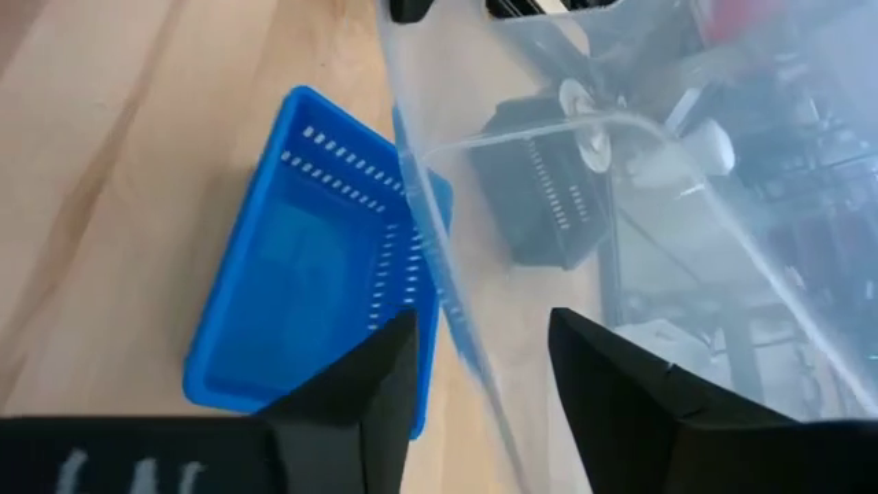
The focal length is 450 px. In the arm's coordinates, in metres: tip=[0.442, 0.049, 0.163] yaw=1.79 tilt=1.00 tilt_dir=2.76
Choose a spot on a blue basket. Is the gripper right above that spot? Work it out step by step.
Blue basket: at (324, 272)
Where the gripper would land: (248, 380)
Offset right in the picture ≈ 0.036 m
Offset up in the picture ≈ 0.068 m
Picture right, in the arm's axes = (cos(yaw), sin(yaw)) = (cos(1.79), sin(1.79)) = (-0.217, 0.976)
Picture up, in the arm's axes = (-sin(yaw), cos(yaw)) = (-0.976, -0.217)
Move = offset right * picture right + offset up * picture up = 0.036 * (-0.217, 0.976) + 0.068 * (-0.976, -0.217) = (-0.074, 0.020) m
New position = tip + move = (0.442, 0.049) + (-0.074, 0.020) = (0.368, 0.069) m
Length of the move = sqrt((-0.074)^2 + 0.020^2) = 0.077 m
Lined up (within 0.02 m)? 0.077 >= 0.02, so no
